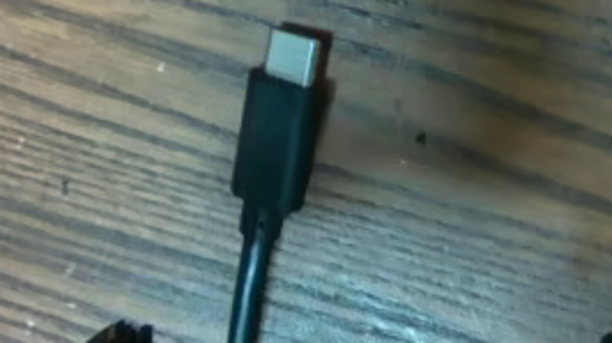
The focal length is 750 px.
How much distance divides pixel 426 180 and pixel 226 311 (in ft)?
0.138

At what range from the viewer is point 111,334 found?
0.090 meters

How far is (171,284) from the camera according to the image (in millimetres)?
133

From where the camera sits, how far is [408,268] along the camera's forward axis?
121 mm

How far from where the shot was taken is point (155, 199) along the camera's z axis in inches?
5.05

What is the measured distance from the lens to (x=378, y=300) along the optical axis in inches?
4.89

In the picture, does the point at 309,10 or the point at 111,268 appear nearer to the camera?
the point at 309,10

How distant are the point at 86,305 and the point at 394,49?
7.1 centimetres

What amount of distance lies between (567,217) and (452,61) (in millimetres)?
30

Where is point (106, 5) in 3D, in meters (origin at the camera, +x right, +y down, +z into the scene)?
(-0.031, -0.026, 0.119)

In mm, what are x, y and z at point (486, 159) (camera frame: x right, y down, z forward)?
(28, -2, 112)

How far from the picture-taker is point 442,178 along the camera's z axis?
11.5cm

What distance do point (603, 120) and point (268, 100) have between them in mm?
50

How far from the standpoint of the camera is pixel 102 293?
13.6cm

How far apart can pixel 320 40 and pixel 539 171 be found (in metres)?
0.039

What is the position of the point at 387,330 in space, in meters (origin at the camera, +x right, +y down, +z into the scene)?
(0.014, 0.026, 0.126)

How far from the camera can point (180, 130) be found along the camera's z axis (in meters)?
0.123

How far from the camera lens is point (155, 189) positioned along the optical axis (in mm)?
128
